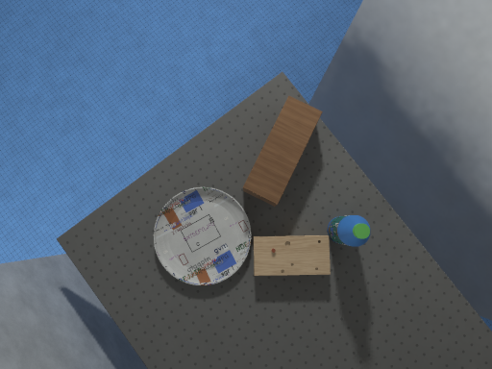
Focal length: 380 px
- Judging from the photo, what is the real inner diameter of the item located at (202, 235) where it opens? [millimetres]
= 219
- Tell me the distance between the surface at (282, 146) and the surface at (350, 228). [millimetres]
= 227
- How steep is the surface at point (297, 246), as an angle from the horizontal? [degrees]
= 0
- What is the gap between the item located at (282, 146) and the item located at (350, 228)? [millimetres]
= 132
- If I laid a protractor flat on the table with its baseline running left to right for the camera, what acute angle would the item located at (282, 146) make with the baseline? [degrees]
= 64
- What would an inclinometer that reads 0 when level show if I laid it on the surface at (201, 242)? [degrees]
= 0
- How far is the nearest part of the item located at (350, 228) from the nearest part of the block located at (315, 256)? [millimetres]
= 7
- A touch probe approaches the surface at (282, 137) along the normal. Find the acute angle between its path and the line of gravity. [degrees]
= 0
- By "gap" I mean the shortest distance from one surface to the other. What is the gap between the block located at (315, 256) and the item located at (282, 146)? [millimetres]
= 70
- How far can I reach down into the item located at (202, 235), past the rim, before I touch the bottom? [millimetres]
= 15
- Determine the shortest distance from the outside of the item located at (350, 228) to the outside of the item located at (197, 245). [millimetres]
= 180
